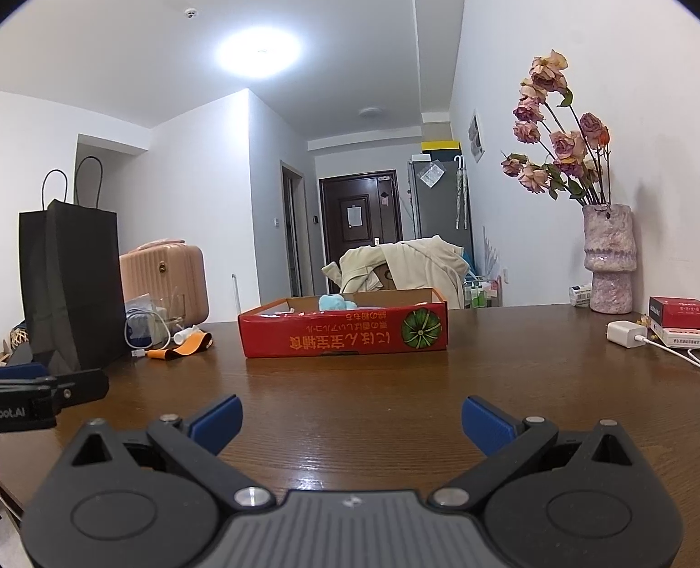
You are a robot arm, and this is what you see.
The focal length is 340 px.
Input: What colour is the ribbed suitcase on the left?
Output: The suitcase is a peachy pink.
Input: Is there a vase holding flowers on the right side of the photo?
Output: Yes, a vase of flowers stands on the right side.
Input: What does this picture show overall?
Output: A gripper faces a brown tabletop in a white-walled room, with an open red box, a black bag, a suitcase and a vase of flowers in view.
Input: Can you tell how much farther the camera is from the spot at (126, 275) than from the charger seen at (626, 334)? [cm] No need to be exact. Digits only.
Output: 41
